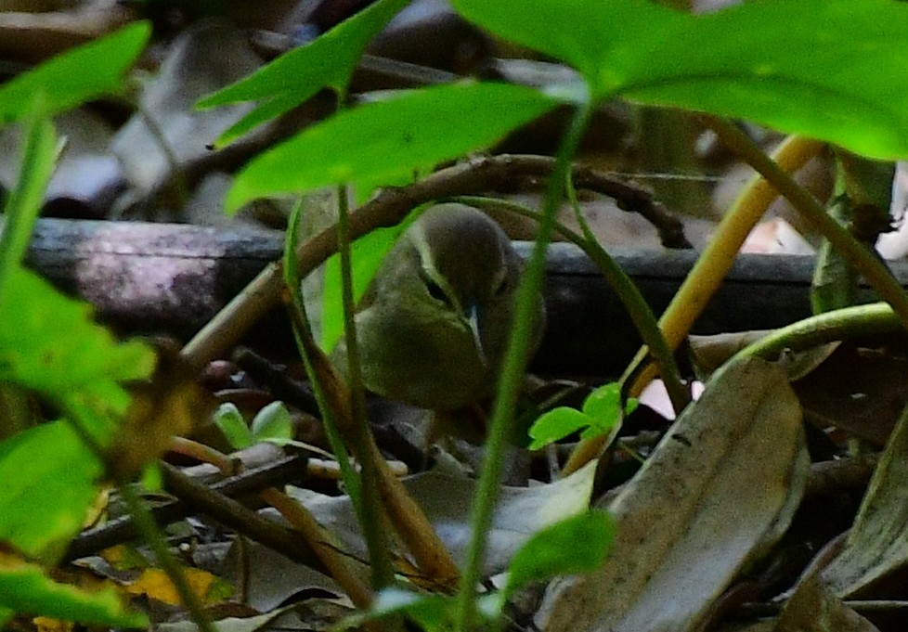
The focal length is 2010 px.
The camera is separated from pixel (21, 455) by 34.9cm.
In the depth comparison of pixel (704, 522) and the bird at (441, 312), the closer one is pixel (704, 522).
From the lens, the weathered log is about 68.2cm away.
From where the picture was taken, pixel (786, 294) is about 66.4cm away.
